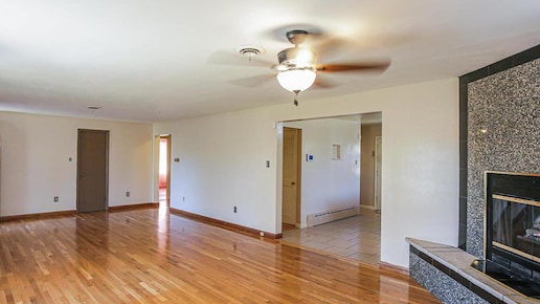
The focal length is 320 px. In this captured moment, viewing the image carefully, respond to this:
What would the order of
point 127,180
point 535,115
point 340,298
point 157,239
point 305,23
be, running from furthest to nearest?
point 127,180, point 157,239, point 340,298, point 535,115, point 305,23

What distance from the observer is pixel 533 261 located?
2.66 metres

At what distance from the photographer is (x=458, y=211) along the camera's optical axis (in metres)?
3.57

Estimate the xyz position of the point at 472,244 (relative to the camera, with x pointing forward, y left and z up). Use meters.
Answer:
(3.31, -2.07, -0.95)

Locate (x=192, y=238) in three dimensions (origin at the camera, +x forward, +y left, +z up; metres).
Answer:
(5.55, 1.36, -1.51)

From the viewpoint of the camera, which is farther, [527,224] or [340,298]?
[340,298]

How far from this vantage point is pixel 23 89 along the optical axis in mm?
4335

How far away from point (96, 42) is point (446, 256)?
376 centimetres

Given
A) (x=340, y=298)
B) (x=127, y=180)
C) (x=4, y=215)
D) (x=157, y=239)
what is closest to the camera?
(x=340, y=298)

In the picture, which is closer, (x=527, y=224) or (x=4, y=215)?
(x=527, y=224)

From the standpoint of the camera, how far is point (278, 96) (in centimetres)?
486

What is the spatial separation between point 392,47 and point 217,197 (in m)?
5.08

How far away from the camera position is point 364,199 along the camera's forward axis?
919 centimetres

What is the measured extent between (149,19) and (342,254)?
13.3 feet

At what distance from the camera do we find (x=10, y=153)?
22.2ft

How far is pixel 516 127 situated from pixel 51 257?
18.6 ft

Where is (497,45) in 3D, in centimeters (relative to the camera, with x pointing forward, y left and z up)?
(264, -183, 85)

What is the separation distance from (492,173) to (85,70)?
4.20 metres

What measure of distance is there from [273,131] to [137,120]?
13.7ft

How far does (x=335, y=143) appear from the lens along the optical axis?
7.52 m

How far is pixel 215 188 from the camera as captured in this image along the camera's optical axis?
6.94 meters

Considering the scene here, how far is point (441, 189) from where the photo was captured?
3729mm

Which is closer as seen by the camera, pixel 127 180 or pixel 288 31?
pixel 288 31
